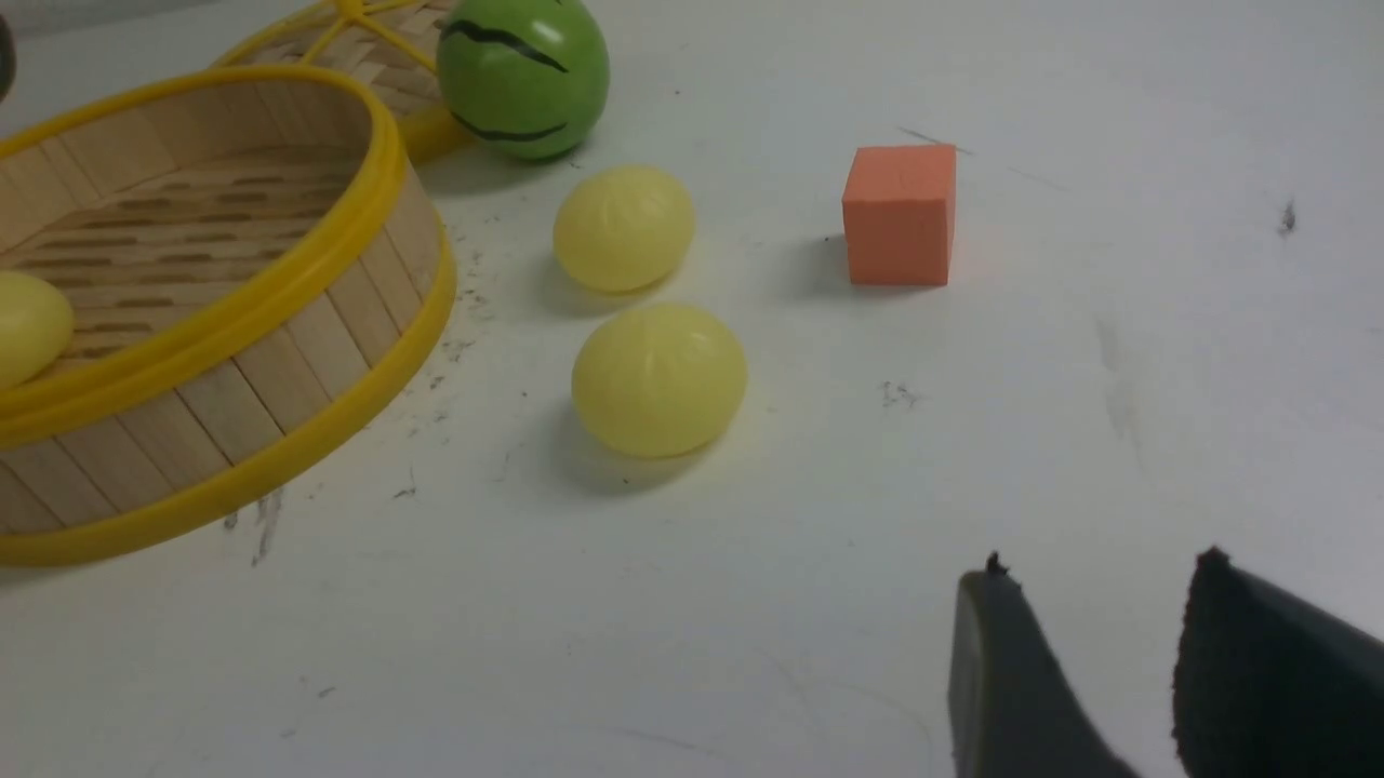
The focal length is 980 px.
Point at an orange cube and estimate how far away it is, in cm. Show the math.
Position in the image: (901, 185)
Edge pixels: (897, 285), (899, 148)
Apparent size = √((899 − 897)² + (285 − 148)²) = 137 px
Real size ≈ 4.6 cm
Depth = focal length × real size ÷ apparent size = 980 × 4.6 ÷ 137 = 32.9 cm
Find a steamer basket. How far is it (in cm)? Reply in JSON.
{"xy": [218, 212], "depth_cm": 41.5}
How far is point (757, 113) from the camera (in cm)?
44.7
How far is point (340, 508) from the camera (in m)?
0.318
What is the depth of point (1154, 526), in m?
0.253
